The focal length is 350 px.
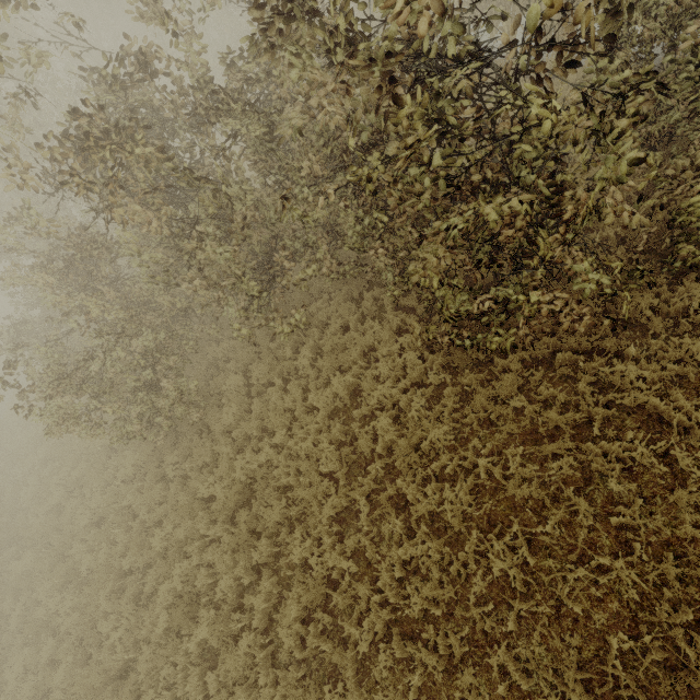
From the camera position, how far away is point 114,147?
4.79 meters

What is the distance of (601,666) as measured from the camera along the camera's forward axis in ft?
14.4

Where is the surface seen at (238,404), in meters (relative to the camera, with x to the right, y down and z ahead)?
(-3.06, 1.49, 9.63)

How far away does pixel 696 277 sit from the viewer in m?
5.93

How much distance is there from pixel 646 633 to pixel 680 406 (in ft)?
10.0

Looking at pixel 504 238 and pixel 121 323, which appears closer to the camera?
pixel 504 238

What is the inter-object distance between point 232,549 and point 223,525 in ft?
2.03

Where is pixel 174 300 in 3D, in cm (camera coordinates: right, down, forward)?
(-489, -139, 975)

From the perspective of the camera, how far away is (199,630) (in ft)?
22.6

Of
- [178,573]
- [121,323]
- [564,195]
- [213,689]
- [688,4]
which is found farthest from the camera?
[121,323]

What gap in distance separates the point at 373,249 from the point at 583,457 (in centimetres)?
486

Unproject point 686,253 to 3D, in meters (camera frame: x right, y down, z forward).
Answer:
(4.47, -1.29, 4.65)

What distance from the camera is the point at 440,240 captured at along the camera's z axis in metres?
4.48

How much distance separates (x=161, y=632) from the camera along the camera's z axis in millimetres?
7504

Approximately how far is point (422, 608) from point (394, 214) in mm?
6467

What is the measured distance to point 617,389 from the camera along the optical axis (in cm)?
573

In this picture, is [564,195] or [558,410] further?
[558,410]

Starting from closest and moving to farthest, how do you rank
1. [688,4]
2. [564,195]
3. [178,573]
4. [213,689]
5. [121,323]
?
[564,195], [688,4], [213,689], [178,573], [121,323]

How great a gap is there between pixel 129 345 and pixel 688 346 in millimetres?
10853

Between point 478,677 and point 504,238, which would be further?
point 478,677

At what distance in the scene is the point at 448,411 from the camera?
22.5 feet

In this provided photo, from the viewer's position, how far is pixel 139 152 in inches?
201

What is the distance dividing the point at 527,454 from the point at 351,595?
3997mm
